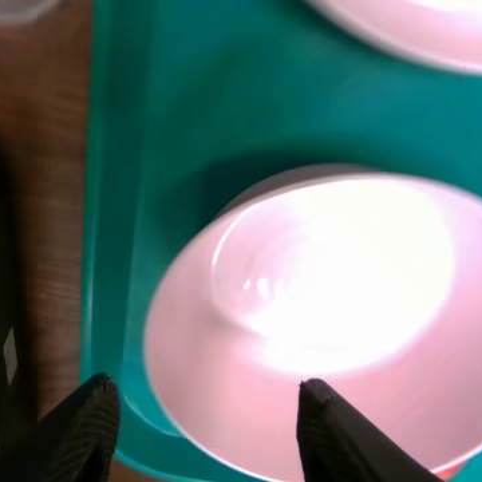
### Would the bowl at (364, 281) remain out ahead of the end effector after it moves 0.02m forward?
Yep

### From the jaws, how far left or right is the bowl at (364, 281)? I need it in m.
0.055m to the right

